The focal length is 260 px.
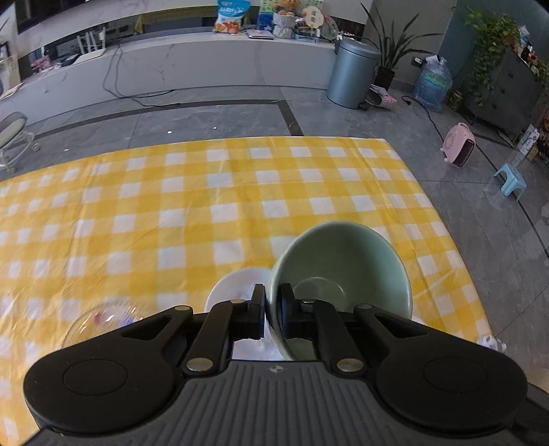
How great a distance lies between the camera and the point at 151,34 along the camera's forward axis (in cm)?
103.2

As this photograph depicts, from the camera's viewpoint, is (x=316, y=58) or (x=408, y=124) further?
(x=408, y=124)

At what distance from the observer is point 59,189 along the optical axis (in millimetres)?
281

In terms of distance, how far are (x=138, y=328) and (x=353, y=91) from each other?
4.815ft

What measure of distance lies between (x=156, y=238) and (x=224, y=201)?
0.093m

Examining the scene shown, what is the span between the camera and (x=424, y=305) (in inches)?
10.17

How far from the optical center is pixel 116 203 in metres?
0.282

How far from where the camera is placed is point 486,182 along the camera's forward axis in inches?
45.61

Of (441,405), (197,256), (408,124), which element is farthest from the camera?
(408,124)

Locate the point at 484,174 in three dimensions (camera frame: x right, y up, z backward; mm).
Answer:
(1345, 359, -1208)

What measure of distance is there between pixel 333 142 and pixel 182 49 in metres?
1.145

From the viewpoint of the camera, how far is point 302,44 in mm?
1123

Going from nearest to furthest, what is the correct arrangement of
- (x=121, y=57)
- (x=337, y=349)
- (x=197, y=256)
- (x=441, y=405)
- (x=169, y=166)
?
(x=441, y=405) → (x=337, y=349) → (x=197, y=256) → (x=169, y=166) → (x=121, y=57)

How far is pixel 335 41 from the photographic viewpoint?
120.2 cm

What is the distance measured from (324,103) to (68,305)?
1.429m

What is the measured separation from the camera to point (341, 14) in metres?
1.145

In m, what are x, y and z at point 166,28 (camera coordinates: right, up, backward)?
(-0.635, 1.177, -1.052)

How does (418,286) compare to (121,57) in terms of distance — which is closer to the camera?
(418,286)

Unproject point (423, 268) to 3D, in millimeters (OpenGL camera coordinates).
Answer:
(192, -50, -288)

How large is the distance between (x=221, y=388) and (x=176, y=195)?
0.936 feet

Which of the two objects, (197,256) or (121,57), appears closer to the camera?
(197,256)

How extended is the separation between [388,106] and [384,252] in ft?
5.136

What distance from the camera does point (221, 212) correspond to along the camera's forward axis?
296 millimetres
